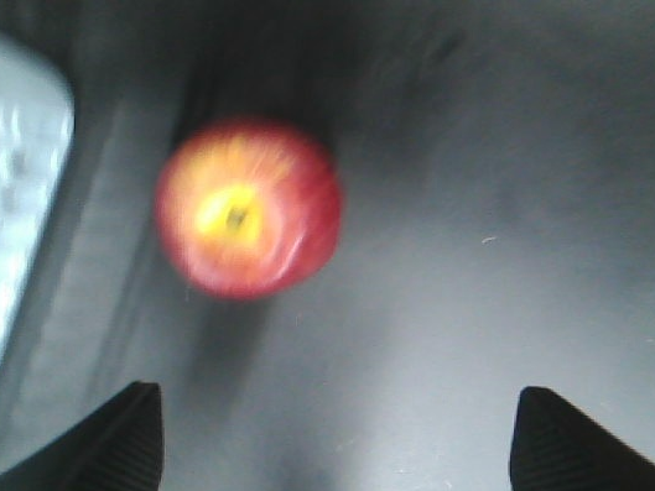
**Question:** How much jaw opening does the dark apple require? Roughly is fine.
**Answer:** about 7 cm

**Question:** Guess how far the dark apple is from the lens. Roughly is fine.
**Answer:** about 24 cm

